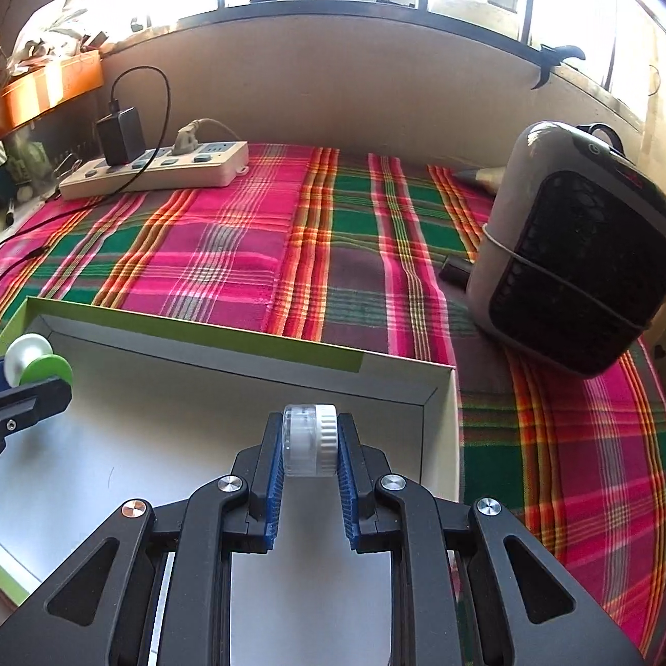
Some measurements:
The range from the camera to the white cap seen at (x=310, y=426) is 10.2 centimeters.
The white cap seen at (x=310, y=426) is approximately 1.8 centimeters in width.
